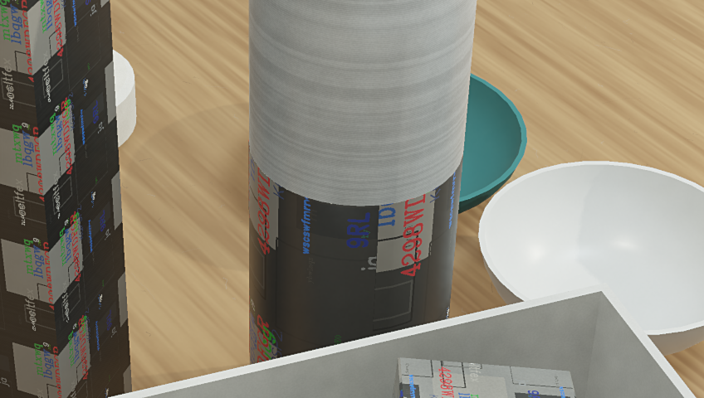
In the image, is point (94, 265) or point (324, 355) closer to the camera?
point (324, 355)

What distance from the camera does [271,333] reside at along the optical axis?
2.408 ft

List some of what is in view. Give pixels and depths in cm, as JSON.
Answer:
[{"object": "bowl", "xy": [603, 242], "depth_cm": 89.9}]

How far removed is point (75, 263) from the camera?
69.0 centimetres

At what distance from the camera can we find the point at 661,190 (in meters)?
0.893

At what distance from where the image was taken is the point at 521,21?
43.13 inches

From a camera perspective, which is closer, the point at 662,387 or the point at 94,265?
the point at 662,387

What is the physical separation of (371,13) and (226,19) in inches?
18.44

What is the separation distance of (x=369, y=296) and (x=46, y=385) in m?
0.137

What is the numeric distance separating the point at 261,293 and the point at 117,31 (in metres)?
0.385

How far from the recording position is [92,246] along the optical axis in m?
0.701

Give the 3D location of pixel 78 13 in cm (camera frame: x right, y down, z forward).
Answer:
(-10.1, -6.8, 63.8)

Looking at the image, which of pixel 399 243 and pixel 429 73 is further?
pixel 399 243

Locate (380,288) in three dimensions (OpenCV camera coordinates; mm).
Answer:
(12, 36, 701)

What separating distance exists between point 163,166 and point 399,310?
0.922 ft

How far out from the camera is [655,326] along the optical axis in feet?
2.806

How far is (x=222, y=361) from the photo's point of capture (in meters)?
0.829

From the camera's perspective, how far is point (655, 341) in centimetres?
79.3
